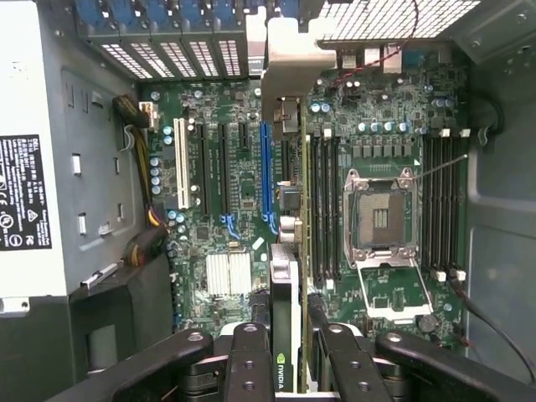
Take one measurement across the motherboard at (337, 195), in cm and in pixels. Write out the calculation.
Real size ~ 31.6 cm
Edge pixels: (152, 193), (464, 198)
Size in pixels = sqrt((464 - 152)**2 + (198 - 193)**2) = 312 px
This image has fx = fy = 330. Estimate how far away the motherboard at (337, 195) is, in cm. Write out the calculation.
Depth = focal length * real size / size in pixels = 330 * 31.6 / 312 = 33.4 cm
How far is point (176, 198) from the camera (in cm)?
32.6
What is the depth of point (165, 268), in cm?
30.2
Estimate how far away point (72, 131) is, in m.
0.204
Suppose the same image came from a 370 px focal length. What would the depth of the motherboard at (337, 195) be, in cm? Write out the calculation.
Depth = focal length * real size / size in pixels = 370 * 31.6 / 312 = 37.5 cm
